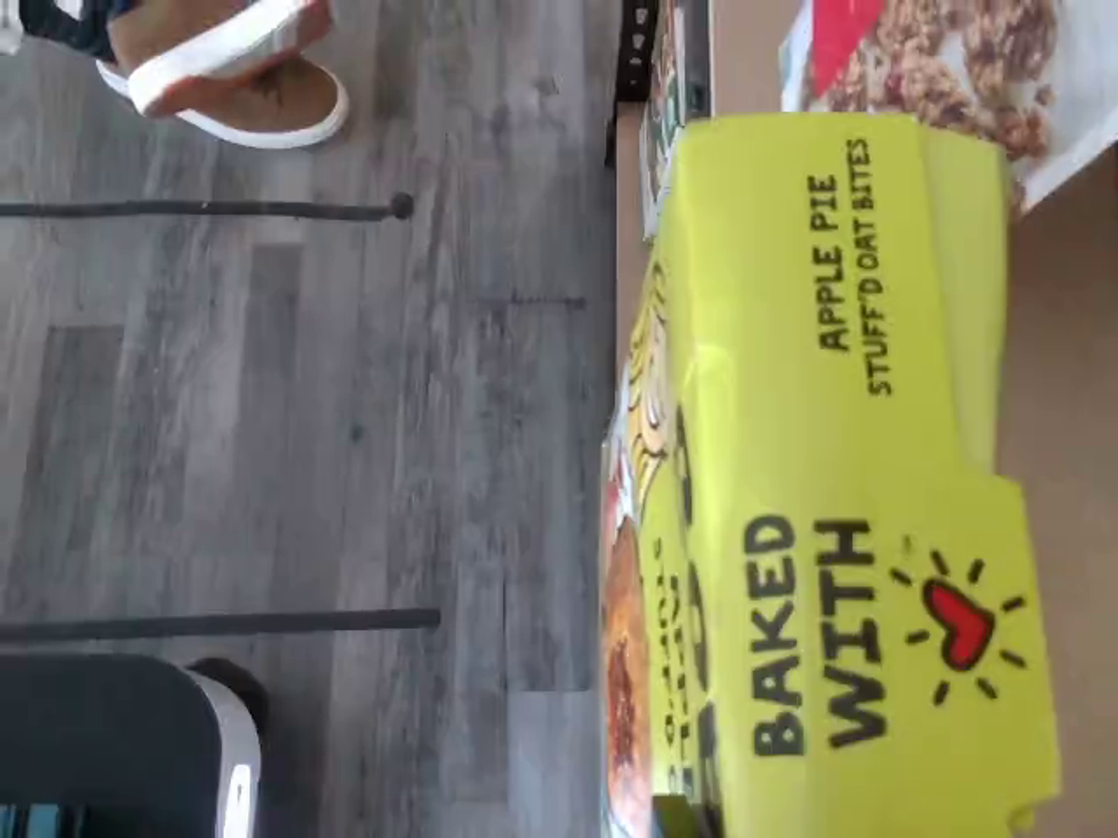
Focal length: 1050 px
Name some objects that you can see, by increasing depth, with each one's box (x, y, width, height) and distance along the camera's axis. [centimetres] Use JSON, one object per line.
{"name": "granola bag", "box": [781, 0, 337, 211], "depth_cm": 25.0}
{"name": "black metal rod", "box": [0, 608, 440, 36], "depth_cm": 103.9}
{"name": "brown shoe", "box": [108, 0, 226, 115], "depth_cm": 107.3}
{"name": "brown shoe", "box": [98, 56, 251, 94], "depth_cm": 118.5}

